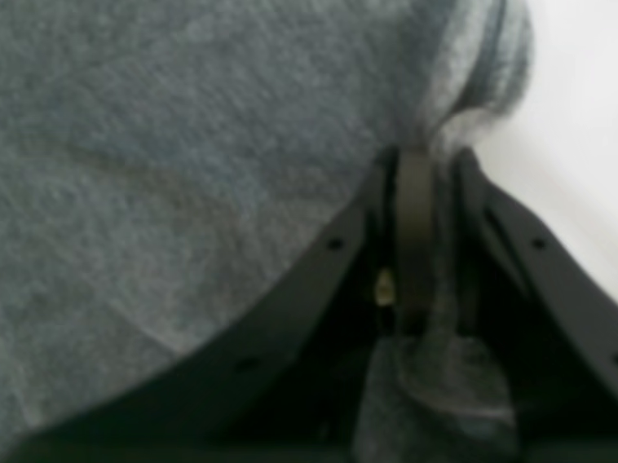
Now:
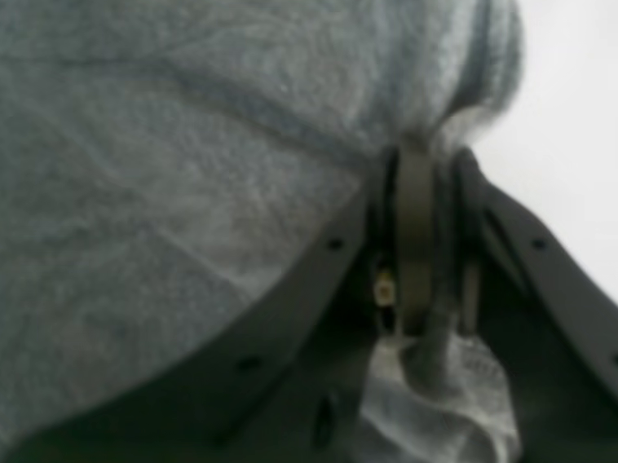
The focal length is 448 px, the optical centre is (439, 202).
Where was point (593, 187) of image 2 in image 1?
out of view
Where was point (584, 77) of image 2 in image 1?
out of view
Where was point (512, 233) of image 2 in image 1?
on the gripper
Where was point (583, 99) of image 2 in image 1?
out of view
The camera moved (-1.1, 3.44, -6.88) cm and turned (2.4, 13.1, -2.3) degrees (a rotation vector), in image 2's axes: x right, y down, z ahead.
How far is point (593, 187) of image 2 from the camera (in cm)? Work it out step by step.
In image 1: out of view, so can't triangulate
Estimated depth: about 17.4 cm
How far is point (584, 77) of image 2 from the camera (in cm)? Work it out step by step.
In image 1: out of view, so can't triangulate
Estimated depth: about 17.9 cm
